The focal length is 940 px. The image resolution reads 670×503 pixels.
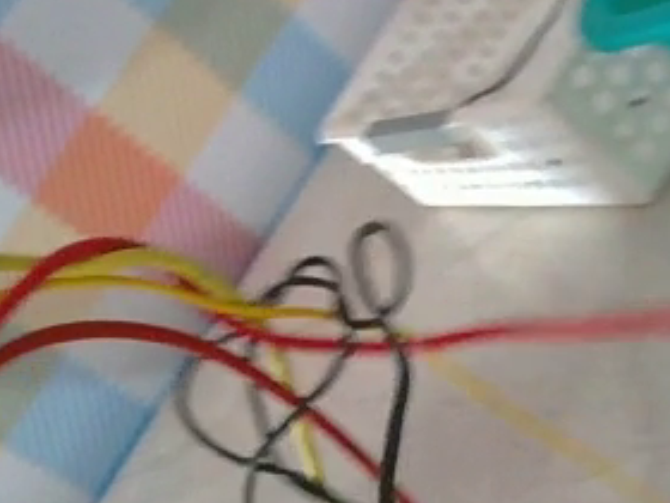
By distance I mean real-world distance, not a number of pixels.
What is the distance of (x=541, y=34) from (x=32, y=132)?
390 mm

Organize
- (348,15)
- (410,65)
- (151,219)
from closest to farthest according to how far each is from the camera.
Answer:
(410,65) → (151,219) → (348,15)

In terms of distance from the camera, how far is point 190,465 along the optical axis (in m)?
0.633

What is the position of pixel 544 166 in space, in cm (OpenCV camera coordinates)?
(9.7, -3.8, 44.0)

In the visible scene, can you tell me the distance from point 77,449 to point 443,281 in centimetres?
39.3

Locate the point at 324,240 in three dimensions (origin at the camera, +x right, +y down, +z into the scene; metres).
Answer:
(-0.007, -0.006, 0.690)

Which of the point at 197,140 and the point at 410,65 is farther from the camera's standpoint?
the point at 197,140

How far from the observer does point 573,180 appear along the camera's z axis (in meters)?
0.438

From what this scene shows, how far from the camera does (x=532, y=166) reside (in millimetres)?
447

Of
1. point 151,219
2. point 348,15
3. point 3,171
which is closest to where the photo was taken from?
point 3,171

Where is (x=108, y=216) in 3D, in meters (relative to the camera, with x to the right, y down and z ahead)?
(-0.181, -0.026, 0.776)

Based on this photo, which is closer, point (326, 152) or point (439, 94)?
point (439, 94)

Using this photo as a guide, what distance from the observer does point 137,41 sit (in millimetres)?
786

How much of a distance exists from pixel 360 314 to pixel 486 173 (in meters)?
0.136

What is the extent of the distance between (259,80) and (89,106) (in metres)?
0.148

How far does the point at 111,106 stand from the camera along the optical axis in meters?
0.777

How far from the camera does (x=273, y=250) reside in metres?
0.756

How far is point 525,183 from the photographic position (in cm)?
46.9

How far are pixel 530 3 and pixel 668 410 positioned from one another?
0.352 metres

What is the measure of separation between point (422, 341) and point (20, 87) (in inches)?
16.25

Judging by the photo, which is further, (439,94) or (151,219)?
(151,219)

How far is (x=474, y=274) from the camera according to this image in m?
0.503

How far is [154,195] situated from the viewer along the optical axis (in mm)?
793
